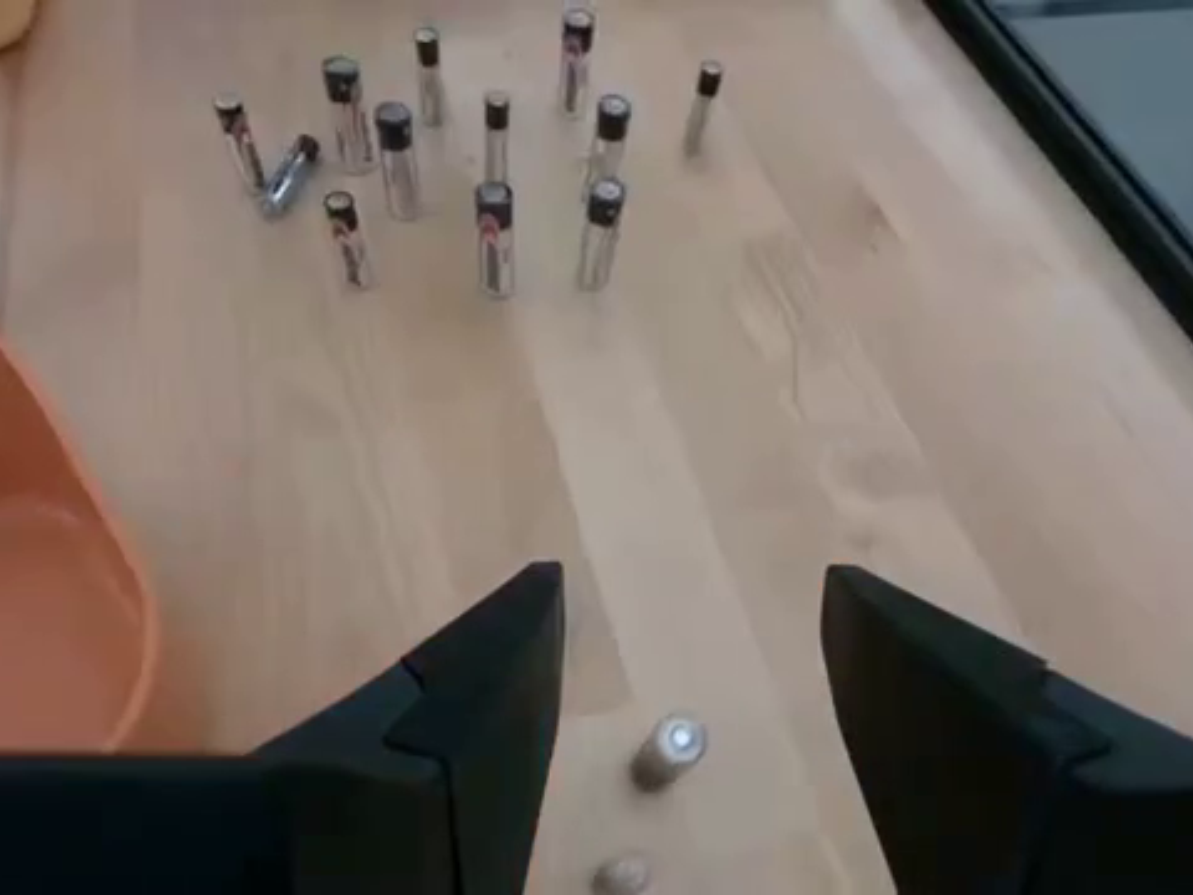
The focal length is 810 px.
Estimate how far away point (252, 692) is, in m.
0.24
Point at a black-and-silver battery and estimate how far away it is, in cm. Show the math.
Location: (396, 123)
Opposite edges: (391, 101), (406, 220)
Apparent size = sqrt((406 - 391)**2 + (220 - 101)**2) = 120 px
Real size ~ 4.9 cm
Depth = focal length * real size / apparent size = 810 * 4.9 / 120 = 33.1 cm
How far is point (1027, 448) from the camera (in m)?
0.33
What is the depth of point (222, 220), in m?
0.34
